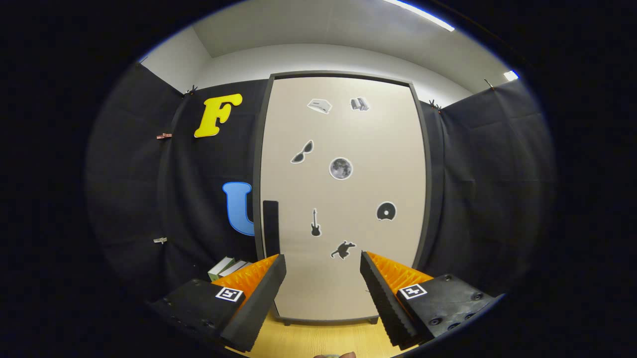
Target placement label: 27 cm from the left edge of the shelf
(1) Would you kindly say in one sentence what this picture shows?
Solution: The picture shows a gripper facing a beige, sticker-covered door-like panel set between black curtains.
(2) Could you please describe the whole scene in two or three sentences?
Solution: A fisheye view shows a tall beige panel with a dark frame, decorated with several black-and-white stickers. Black curtains hang on both sides, with a yellow letter F and a blue letter U on the left. Two gripper fingers with orange inner surfaces and small printed markers reach in from the bottom.
(3) Please report the distance between the lens and the dark vertical handle at <270, 227>. In meters, please.
Solution: ~0.311 m
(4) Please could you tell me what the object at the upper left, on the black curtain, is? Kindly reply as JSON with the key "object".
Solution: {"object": "yellow letter F"}
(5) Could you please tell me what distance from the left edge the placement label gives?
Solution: 27 cm
